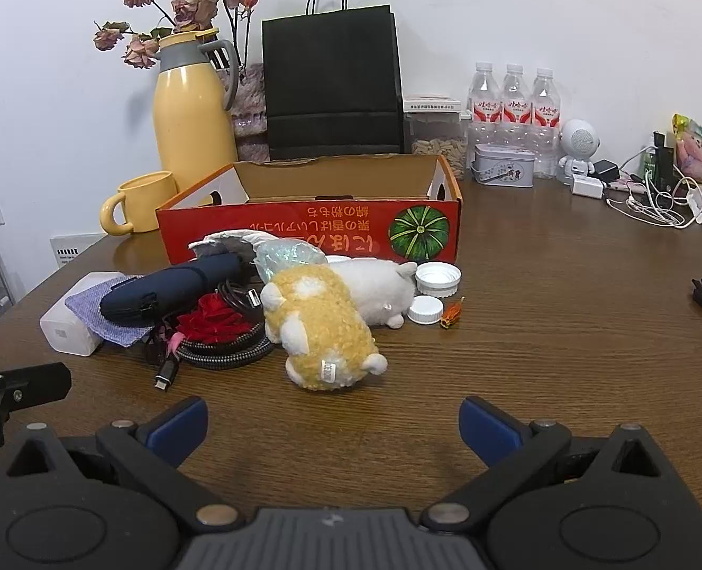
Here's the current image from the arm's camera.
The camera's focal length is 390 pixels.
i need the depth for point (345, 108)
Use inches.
Approx. 26.6 in
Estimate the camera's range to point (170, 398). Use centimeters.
Approx. 25.2 cm
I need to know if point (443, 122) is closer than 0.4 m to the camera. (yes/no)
No
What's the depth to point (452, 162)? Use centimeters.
Approx. 67.6 cm
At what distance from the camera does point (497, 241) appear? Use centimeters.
Approx. 45.0 cm
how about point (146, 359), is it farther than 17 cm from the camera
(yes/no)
Yes
